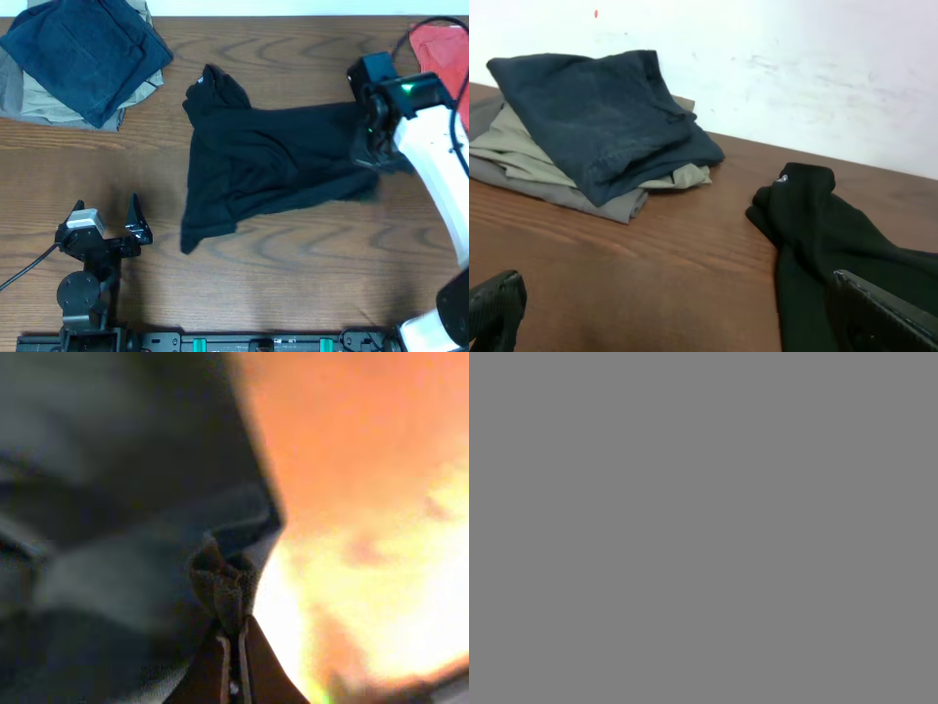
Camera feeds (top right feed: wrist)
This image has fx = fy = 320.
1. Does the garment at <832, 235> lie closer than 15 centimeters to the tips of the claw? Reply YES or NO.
NO
